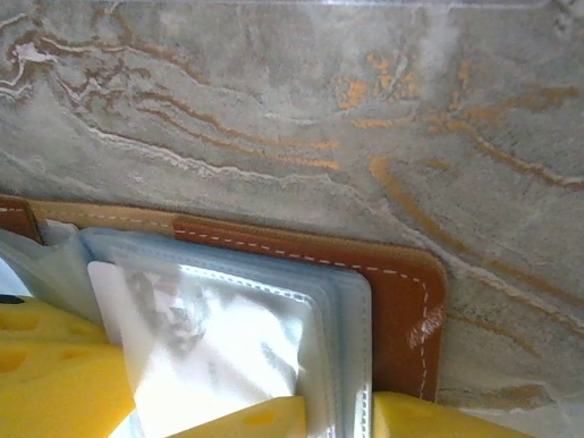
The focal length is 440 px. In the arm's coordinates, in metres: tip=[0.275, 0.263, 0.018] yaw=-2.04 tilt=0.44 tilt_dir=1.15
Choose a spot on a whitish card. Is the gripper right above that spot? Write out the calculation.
Whitish card: at (208, 335)
Spot straight below the gripper: (338, 412)
Gap right in the picture ≈ -0.028 m
Gap up in the picture ≈ 0.014 m
Picture right, in the arm's axes = (cos(yaw), sin(yaw)) = (cos(-2.04), sin(-2.04)) = (-0.452, -0.892)
Picture up, in the arm's axes = (-sin(yaw), cos(yaw)) = (0.892, -0.452)
Move = gap right × picture right + gap up × picture up = -0.028 × (-0.452, -0.892) + 0.014 × (0.892, -0.452) = (0.025, 0.019) m
New position = tip + move = (0.275, 0.263) + (0.025, 0.019) = (0.300, 0.282) m
Length of the move = √(0.025² + 0.019²) = 0.031 m
Lined up (within 0.02 m)? 0.031 ≥ 0.02, so no
